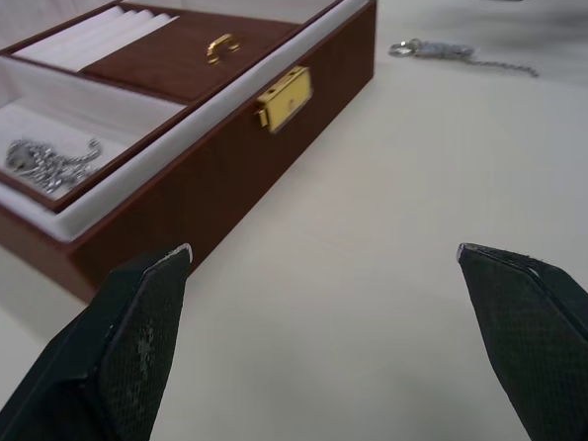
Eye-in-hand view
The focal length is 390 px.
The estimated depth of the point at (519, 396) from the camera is 0.08 meters.
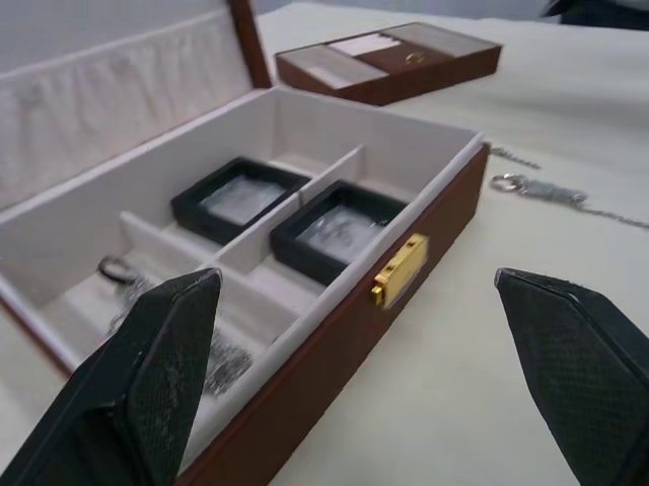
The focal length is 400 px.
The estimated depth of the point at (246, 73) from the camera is 0.32 meters.
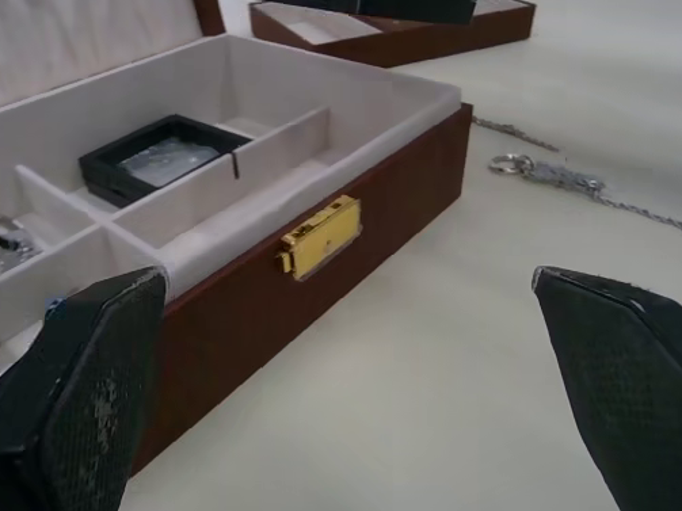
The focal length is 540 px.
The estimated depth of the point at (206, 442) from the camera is 0.17 meters.
